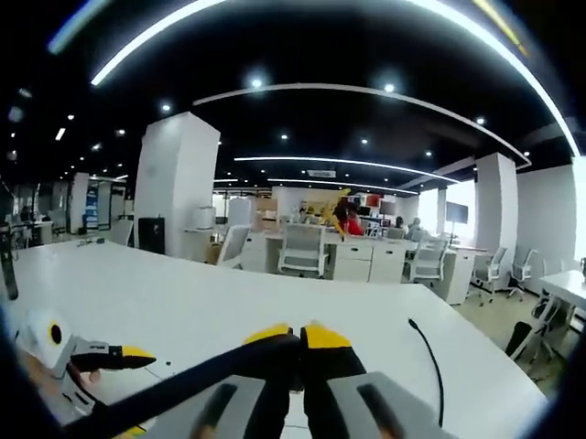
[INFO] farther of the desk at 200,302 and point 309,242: point 309,242
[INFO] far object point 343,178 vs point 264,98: point 343,178
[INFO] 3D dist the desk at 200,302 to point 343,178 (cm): 518
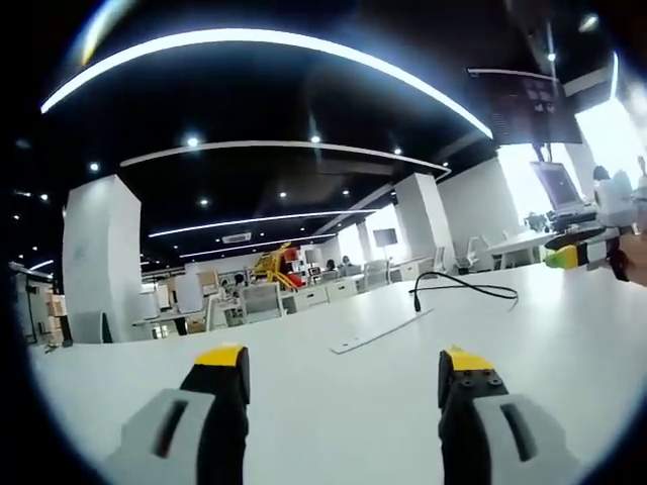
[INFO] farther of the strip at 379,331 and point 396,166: point 396,166
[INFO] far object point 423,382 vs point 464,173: point 464,173
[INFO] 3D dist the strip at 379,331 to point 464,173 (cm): 550
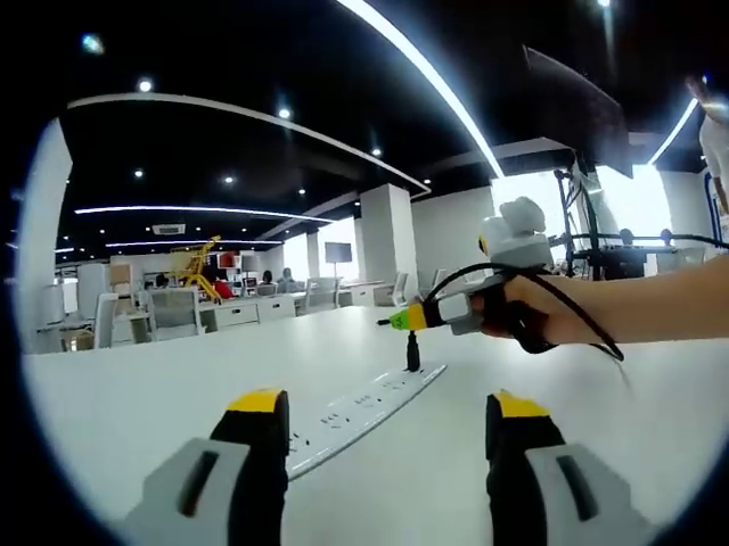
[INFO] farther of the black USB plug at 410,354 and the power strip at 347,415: black USB plug
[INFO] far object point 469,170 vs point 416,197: point 416,197
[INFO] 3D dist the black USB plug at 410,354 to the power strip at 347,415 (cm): 11
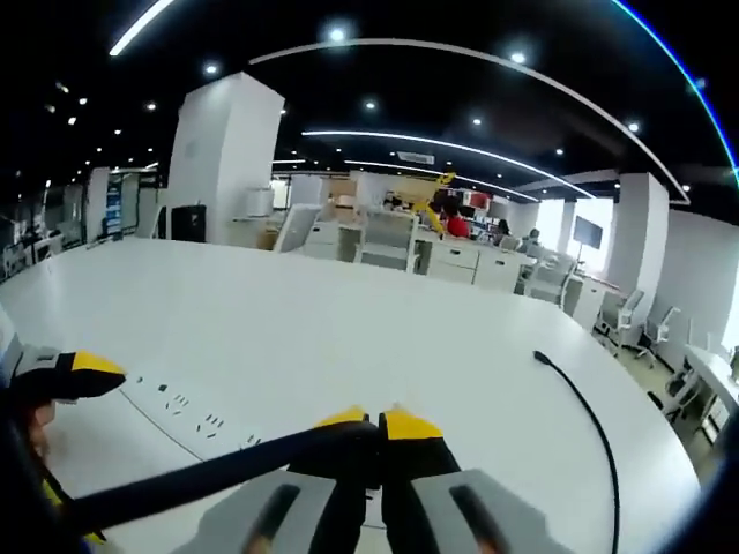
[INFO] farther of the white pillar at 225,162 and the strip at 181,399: white pillar
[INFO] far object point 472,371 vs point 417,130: point 417,130
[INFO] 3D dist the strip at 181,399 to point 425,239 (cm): 207
